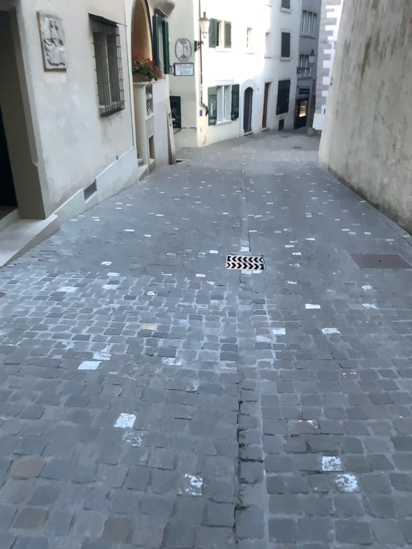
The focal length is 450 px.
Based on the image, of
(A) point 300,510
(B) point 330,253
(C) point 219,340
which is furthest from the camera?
(B) point 330,253

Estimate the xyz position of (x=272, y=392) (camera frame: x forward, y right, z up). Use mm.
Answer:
(2283, 338, -623)

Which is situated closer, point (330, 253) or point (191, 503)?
point (191, 503)

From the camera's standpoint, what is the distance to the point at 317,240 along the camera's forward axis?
16.3 ft

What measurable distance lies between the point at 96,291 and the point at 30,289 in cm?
52

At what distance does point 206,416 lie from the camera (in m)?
2.09

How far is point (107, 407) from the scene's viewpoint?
6.87ft

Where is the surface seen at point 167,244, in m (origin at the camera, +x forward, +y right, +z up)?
(4.87, -0.40, 0.26)

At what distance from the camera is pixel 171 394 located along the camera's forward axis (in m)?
2.24

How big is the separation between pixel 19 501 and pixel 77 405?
1.83ft

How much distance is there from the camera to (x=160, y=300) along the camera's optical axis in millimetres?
3410

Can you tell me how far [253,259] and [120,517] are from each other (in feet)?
10.3

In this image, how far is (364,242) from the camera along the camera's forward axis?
4.90 m

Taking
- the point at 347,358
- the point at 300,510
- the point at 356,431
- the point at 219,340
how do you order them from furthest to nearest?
the point at 219,340 > the point at 347,358 > the point at 356,431 > the point at 300,510

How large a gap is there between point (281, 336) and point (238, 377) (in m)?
0.57

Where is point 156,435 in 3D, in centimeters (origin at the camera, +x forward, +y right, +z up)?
(193, -21, -71)

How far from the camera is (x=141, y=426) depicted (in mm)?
1979

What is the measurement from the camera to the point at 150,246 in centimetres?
479

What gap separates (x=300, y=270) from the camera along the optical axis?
4121mm

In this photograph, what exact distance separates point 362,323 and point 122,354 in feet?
5.18

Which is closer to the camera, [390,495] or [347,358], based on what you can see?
[390,495]

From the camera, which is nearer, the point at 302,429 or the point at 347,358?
the point at 302,429

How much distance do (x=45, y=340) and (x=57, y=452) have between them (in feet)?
3.29
